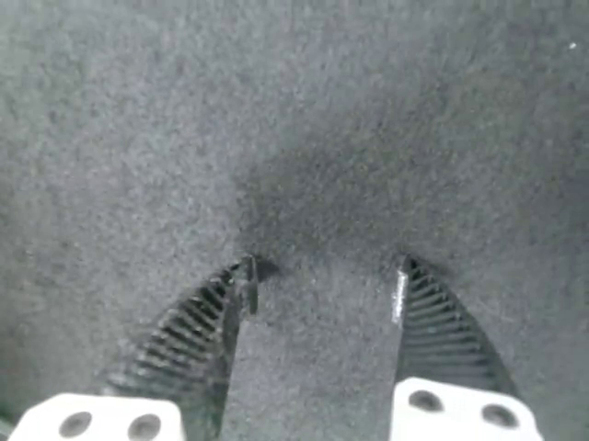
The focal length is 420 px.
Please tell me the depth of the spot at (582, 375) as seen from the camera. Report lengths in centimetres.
13.0 cm
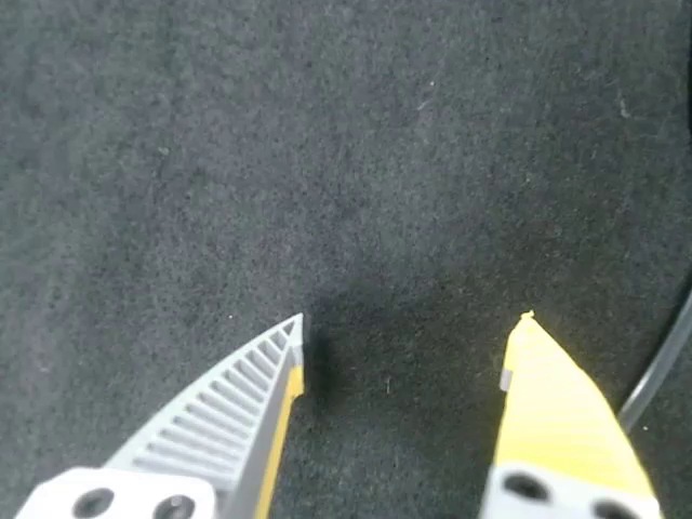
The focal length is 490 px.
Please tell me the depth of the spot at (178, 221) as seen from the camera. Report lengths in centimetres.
13.0 cm
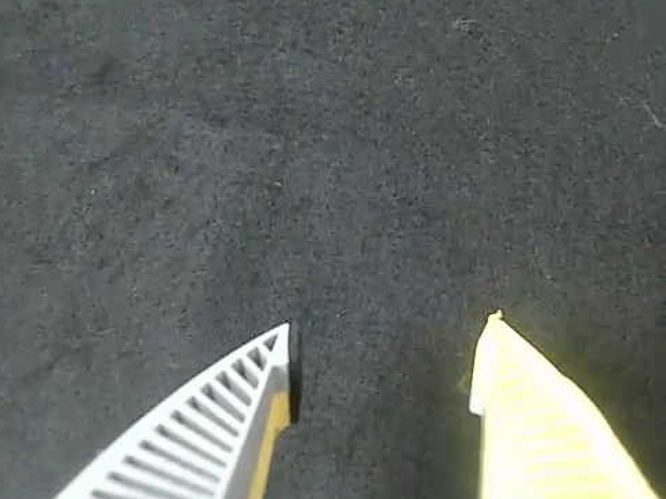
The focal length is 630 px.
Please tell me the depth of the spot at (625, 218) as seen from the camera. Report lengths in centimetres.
19.0 cm
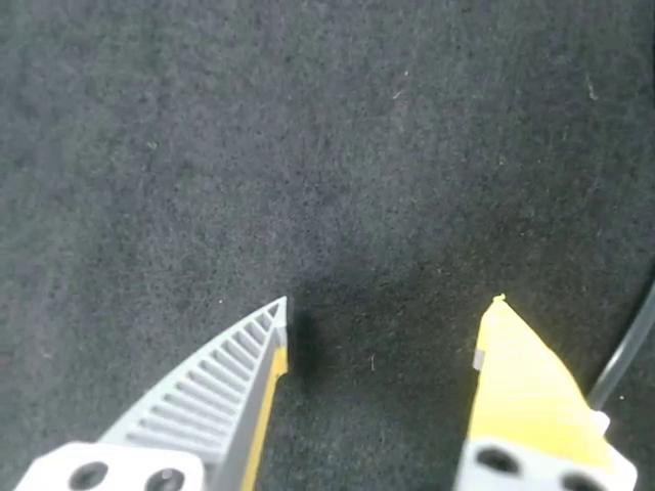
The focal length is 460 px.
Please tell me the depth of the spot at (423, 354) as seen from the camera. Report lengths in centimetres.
13.6 cm
